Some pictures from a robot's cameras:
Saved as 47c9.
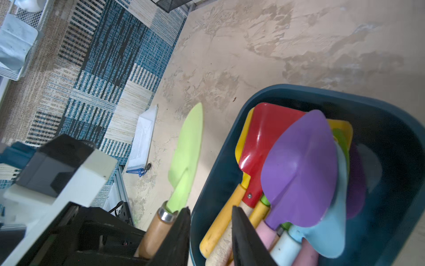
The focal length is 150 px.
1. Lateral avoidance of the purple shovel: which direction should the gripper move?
left
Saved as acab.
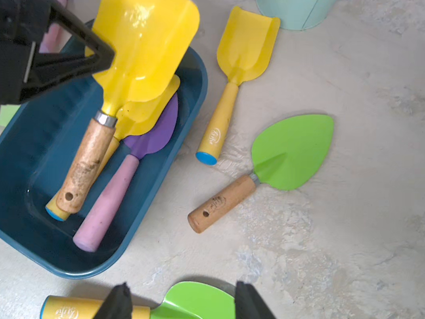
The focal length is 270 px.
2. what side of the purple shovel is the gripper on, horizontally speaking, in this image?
right
